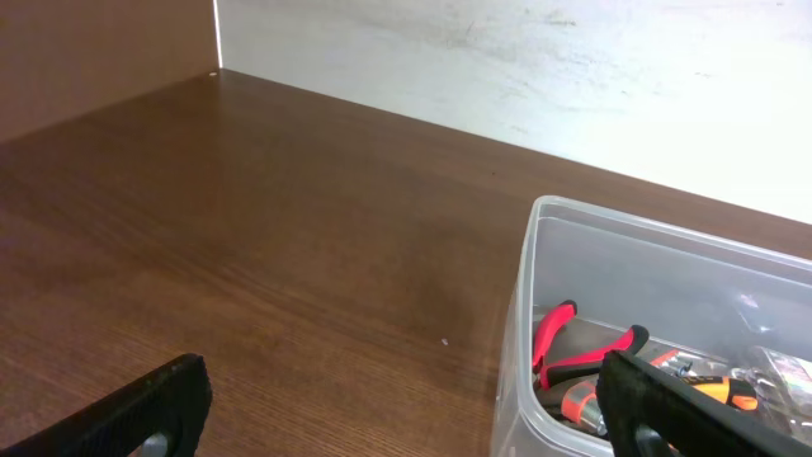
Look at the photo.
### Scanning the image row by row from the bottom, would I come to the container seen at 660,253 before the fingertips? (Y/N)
N

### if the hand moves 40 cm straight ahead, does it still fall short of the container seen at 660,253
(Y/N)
N

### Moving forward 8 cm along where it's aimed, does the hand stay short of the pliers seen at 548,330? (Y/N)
Y

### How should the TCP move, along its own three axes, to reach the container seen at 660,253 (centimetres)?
right 18.7, down 7.6, forward 19.3

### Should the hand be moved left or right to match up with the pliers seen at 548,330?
right

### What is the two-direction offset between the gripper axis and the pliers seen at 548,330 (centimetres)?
right 10.7, down 13.3

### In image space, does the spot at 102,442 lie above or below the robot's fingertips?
below

